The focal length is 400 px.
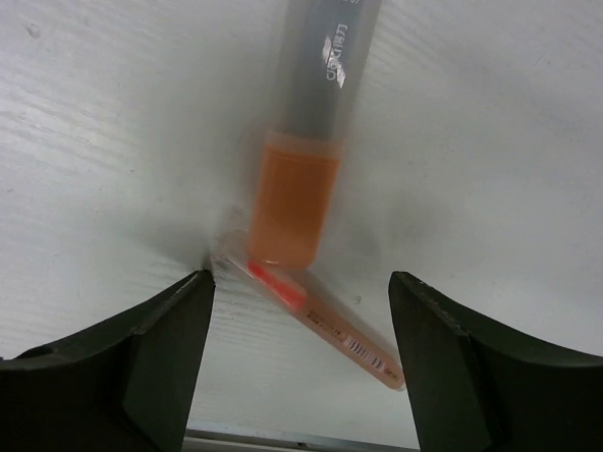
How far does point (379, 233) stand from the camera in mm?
151

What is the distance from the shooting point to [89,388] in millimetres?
66

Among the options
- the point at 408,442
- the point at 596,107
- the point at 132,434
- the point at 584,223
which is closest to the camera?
the point at 132,434

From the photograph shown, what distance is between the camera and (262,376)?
0.596 feet

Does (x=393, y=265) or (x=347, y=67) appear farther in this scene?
(x=393, y=265)

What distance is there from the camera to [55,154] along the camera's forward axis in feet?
0.38

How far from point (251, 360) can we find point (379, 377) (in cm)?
6.2

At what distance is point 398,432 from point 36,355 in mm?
208

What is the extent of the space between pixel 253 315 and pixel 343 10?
0.370 ft

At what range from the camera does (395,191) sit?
5.63 inches

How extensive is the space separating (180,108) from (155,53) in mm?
16

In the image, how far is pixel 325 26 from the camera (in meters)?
0.11

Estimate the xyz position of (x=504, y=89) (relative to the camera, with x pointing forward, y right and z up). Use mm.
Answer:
(130, 66, 45)

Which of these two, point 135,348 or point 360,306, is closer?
point 135,348

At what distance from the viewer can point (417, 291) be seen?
0.12 meters

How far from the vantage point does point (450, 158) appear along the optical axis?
14.0 centimetres

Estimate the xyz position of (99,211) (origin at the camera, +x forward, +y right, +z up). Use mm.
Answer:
(127, -65, 5)

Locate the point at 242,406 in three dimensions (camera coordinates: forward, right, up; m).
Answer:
(0.191, -0.028, -0.086)

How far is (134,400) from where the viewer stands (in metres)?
0.08

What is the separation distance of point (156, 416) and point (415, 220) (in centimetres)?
10.7

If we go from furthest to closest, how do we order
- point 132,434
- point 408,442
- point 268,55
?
point 408,442
point 268,55
point 132,434

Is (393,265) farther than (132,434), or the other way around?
(393,265)

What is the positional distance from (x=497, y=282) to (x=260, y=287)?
0.10 m
